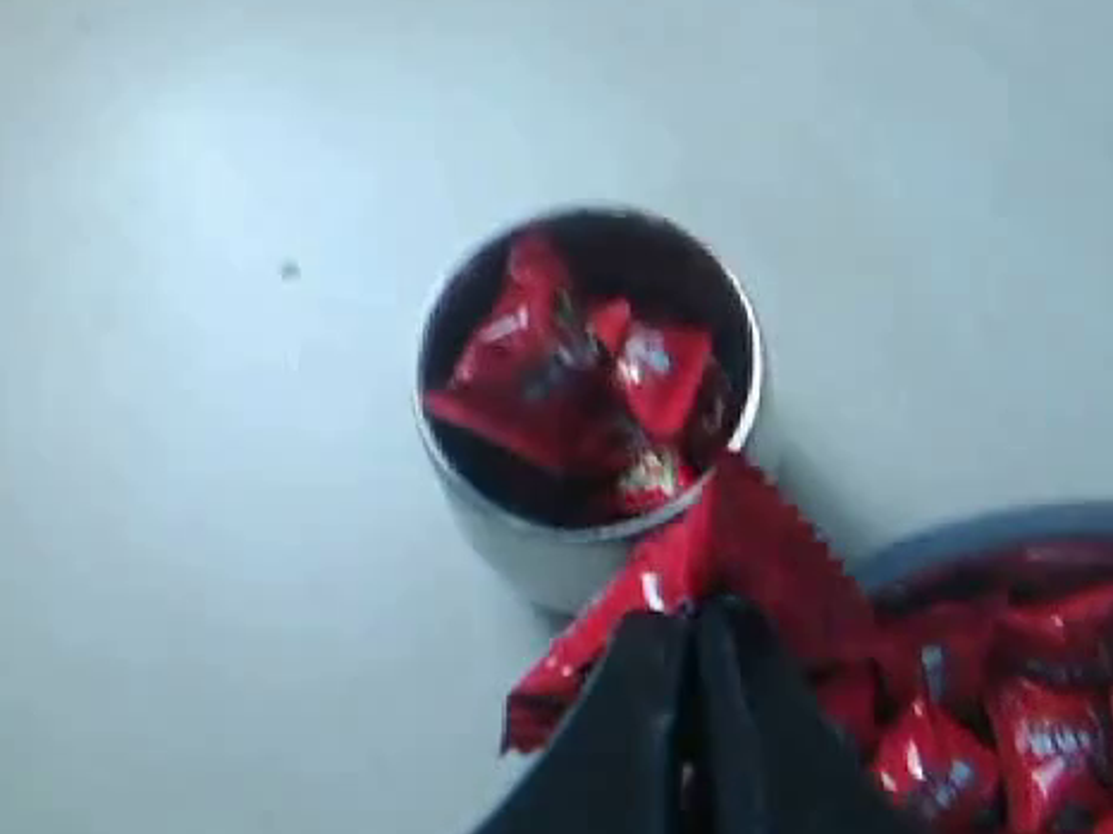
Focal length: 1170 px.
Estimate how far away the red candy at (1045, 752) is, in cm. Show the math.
Physical size ≈ 2.3 cm
Edge pixels: (1000, 760), (1103, 742)
Apparent size = √((1103 - 1000)² + (760 - 742)²) = 105 px
Depth = focal length × physical size / apparent size = 1170 × 2.3 / 105 = 25.6 cm
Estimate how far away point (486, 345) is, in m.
0.217
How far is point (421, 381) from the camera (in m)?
0.219
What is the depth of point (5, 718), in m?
0.272
